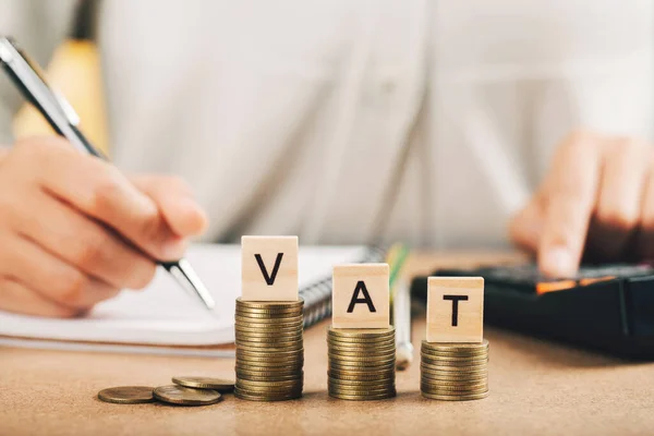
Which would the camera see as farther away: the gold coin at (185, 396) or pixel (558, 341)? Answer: It would be pixel (558, 341).
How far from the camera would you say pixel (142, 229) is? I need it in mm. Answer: Close to 429mm.
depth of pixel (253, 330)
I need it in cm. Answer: I'd say 34.8cm.
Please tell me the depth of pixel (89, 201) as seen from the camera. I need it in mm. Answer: I'd say 424mm.
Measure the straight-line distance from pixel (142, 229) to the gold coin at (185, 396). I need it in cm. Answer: Straight line: 10.8cm.
